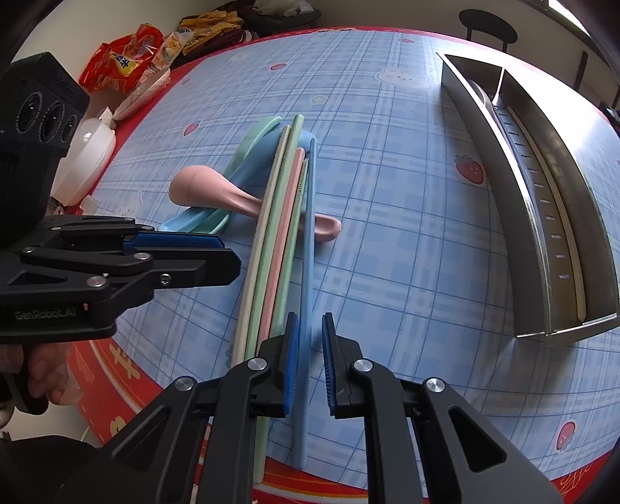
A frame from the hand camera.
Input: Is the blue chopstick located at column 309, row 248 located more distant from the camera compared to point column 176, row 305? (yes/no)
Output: No.
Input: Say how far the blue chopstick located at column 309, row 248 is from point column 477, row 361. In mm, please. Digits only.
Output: 123
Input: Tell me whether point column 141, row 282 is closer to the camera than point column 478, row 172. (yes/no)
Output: Yes.
